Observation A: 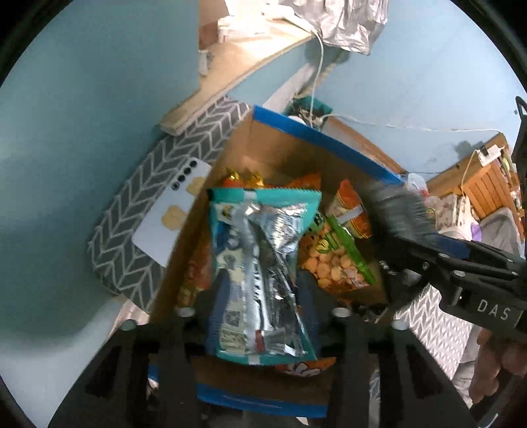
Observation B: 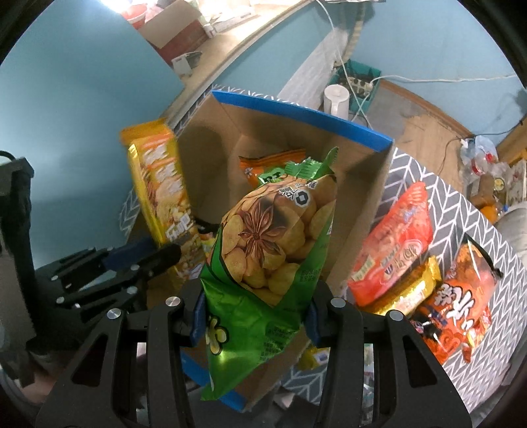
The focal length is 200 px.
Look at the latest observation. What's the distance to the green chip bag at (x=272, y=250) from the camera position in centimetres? The green chip bag at (x=272, y=250) is at a depth of 7.3 centimetres.
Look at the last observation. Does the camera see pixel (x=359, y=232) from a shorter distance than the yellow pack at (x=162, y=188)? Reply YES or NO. NO
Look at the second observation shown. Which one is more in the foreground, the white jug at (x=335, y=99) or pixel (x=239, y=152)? The white jug at (x=335, y=99) and pixel (x=239, y=152) differ in depth, and the closer of them is pixel (x=239, y=152).
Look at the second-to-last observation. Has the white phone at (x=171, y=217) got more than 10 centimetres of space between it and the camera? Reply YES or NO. YES
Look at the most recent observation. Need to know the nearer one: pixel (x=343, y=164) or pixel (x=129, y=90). In the depth comparison of pixel (x=343, y=164) and pixel (x=129, y=90), the closer one is pixel (x=343, y=164).
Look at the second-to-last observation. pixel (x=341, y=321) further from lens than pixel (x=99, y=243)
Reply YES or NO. NO
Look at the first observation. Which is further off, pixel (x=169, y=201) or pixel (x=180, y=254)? Measured from the camera, the farther of pixel (x=169, y=201) and pixel (x=180, y=254) is pixel (x=169, y=201).
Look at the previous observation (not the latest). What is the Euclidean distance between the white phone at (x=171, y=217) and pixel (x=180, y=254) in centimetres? The straight-line distance between the white phone at (x=171, y=217) and pixel (x=180, y=254) is 11.3 centimetres.
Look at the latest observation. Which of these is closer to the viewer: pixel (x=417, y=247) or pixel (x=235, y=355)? In the comparison between pixel (x=417, y=247) and pixel (x=235, y=355), the closer to the camera is pixel (x=235, y=355).
